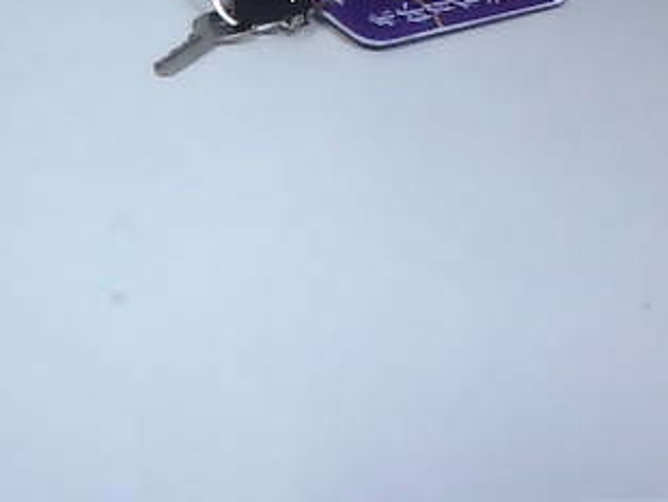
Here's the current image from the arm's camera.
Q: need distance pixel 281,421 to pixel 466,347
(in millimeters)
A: Approximately 54 millimeters.
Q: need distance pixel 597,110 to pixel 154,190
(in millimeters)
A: Approximately 162 millimeters.
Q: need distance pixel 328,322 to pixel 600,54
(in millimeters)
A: Approximately 191 millimeters.
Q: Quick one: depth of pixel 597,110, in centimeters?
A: It's 34.5 centimeters away.
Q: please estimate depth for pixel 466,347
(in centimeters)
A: 24.6 centimeters or so.
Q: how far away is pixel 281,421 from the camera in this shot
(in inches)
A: Pixel 281,421 sits about 8.5 inches away.
